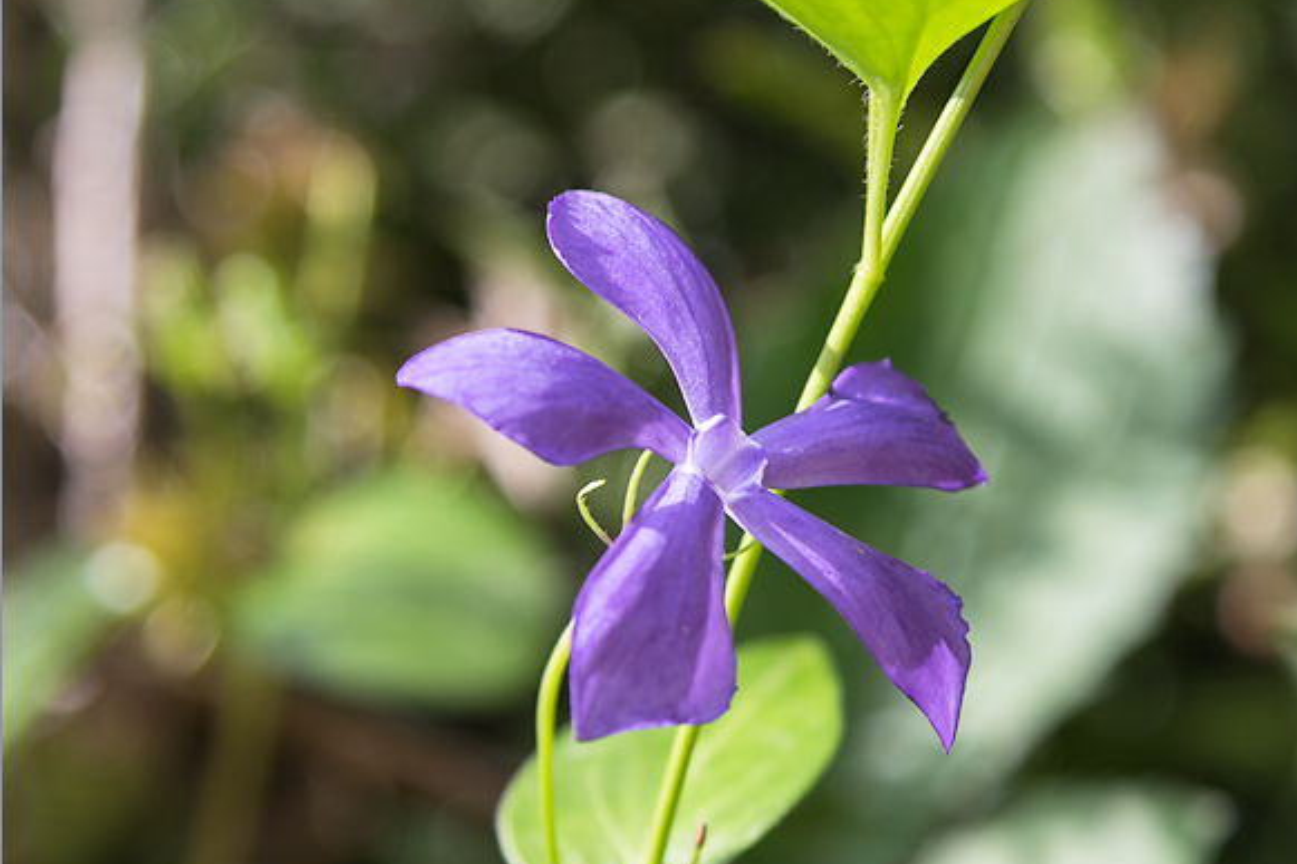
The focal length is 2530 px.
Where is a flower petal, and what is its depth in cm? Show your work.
Position in the image: (545, 396)
Endpoints: (407, 360), (686, 440)
Size in pixels = √((686 − 407)² + (440 − 360)²) = 290 px
Real size ≈ 2.0 cm
Depth = focal length × real size / size in pixels = 2530 × 2.0 / 290 = 17.4 cm
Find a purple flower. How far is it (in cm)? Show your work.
Position in the image: (713, 476)
Endpoints: (548, 213), (949, 744)
Size in pixels = √((949 − 548)² + (744 − 213)²) = 665 px
Real size ≈ 4.7 cm
Depth = focal length × real size / size in pixels = 2530 × 4.7 / 665 = 17.9 cm
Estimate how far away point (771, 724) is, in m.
0.22
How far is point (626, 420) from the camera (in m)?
0.18
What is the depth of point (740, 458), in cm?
18.2
